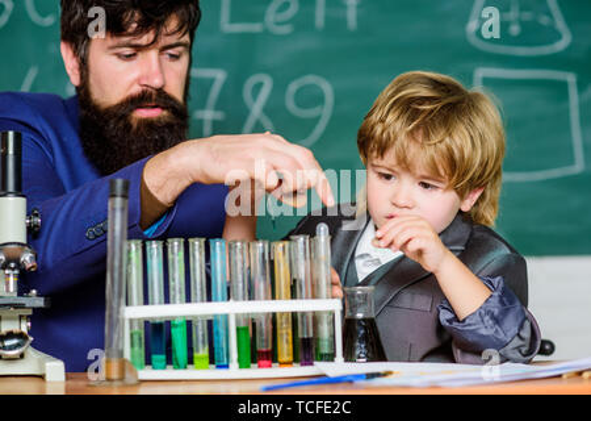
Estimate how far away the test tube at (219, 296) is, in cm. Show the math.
Opposite edges: (218, 238), (222, 368)
True size ≈ 15.4 cm
Size in the image = √((222 − 218)² + (368 − 238)²) = 130 px
Focal length ≈ 1330 px
Distance from the camera = focal length × true size / size in the image = 1330 × 15.4 / 130 = 157.6 cm
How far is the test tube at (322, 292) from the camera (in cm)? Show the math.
Opposite edges: (320, 222), (326, 361)
True size ≈ 16.6 cm
Size in the image = √((326 − 320)² + (361 − 222)²) = 139 px
Distance from the camera = focal length × true size / size in the image = 1330 × 16.6 / 139 = 158.8 cm
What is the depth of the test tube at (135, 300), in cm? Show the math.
Opposite edges: (134, 240), (137, 370)
True size ≈ 15.4 cm
Size in the image = √((137 − 134)² + (370 − 240)²) = 130 px
Distance from the camera = focal length × true size / size in the image = 1330 × 15.4 / 130 = 157.6 cm
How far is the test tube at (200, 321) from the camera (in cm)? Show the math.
Opposite edges: (196, 237), (201, 368)
True size ≈ 15.5 cm
Size in the image = √((201 − 196)² + (368 − 237)²) = 131 px
Distance from the camera = focal length × true size / size in the image = 1330 × 15.5 / 131 = 157.4 cm
